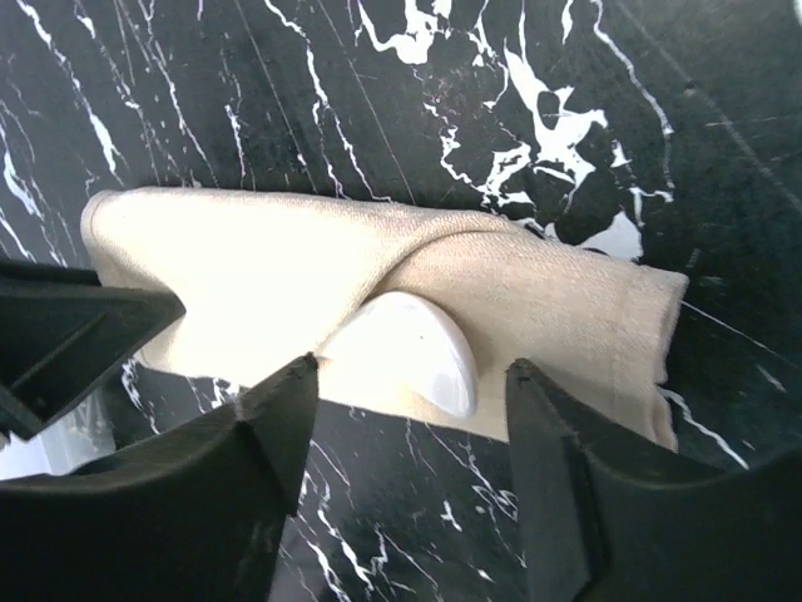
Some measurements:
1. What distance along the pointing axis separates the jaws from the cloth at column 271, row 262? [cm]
5.5
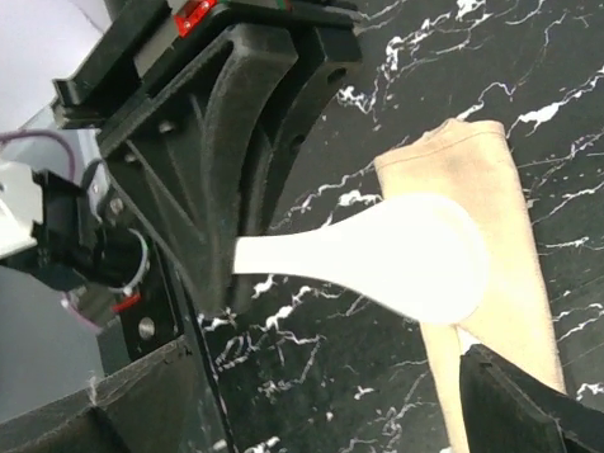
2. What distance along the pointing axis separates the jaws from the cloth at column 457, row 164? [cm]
23.8
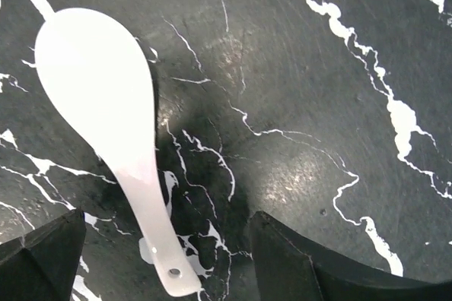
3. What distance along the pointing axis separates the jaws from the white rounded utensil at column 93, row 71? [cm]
4.6
